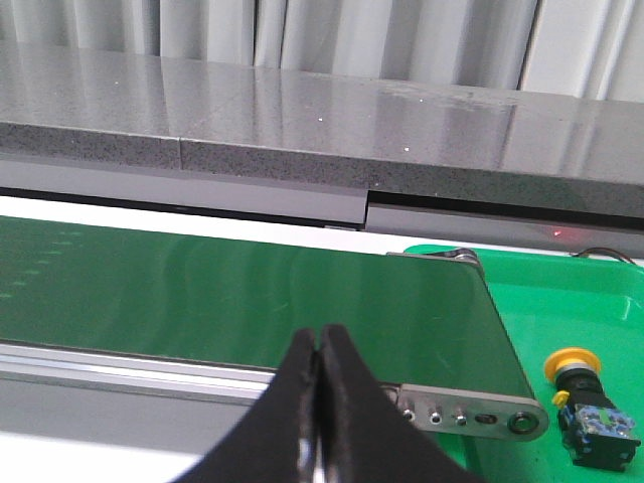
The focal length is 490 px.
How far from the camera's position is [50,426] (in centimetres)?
30.9

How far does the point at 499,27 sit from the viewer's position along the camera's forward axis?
3.582 feet

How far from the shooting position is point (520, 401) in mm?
264

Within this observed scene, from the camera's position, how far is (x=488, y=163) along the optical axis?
57.9 cm

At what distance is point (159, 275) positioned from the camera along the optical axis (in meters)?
0.353

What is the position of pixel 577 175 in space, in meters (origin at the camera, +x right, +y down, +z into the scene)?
(0.290, -0.061, 0.560)

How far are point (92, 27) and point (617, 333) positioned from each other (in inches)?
46.36

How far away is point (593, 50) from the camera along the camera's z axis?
104.9cm

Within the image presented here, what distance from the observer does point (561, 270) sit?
19.93 inches

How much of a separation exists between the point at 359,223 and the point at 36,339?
0.395 metres

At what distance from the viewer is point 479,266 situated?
403 millimetres

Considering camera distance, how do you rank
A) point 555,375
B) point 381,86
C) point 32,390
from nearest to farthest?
point 32,390, point 555,375, point 381,86

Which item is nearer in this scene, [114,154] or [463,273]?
[463,273]

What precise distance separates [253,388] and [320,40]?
1.000 meters

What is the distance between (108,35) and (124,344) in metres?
1.074

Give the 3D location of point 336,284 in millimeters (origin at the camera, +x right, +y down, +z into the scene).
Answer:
(13, 40, 359)

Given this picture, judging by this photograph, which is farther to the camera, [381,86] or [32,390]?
[381,86]
